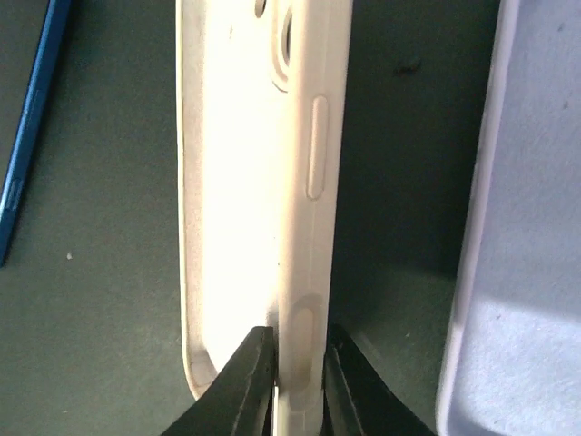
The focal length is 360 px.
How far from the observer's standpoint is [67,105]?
14.6cm

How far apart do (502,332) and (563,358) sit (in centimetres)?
1.7

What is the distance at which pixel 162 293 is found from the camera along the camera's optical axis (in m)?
0.146

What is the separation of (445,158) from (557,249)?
0.130ft

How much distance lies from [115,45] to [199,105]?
1.84 inches

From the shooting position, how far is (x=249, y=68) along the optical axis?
0.344 ft

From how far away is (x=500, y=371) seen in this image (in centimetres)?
10.7

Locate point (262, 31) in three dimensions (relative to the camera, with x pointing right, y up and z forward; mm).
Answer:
(-7, 52, 99)

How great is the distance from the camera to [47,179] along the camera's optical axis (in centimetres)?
15.6

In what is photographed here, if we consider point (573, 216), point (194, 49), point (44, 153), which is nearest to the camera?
point (573, 216)

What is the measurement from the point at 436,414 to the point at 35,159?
0.620 feet

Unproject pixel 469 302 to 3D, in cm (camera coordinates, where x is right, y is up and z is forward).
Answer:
(5.6, -2.5, 10.7)

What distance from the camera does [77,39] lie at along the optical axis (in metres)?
0.139

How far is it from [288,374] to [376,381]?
0.019m

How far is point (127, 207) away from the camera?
145 mm

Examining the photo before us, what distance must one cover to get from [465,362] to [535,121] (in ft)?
0.242

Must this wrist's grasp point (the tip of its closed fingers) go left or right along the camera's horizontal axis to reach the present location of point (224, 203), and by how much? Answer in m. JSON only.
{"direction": "left", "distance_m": 0.024}

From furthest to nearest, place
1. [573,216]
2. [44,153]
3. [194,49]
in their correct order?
[44,153]
[194,49]
[573,216]

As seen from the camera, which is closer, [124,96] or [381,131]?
[381,131]

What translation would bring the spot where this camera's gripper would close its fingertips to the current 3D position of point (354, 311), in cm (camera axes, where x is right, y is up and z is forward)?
(2.1, 0.2, 2.7)

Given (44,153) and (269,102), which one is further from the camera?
(44,153)

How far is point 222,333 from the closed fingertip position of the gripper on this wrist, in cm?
4.3

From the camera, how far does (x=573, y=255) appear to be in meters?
0.097

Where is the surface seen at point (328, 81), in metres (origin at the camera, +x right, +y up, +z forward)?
(0.007, 0.024, 0.061)

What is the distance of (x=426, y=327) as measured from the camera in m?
0.116

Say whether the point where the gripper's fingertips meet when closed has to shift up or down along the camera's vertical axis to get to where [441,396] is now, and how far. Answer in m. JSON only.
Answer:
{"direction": "down", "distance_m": 0.024}

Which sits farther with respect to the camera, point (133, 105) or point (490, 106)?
point (133, 105)
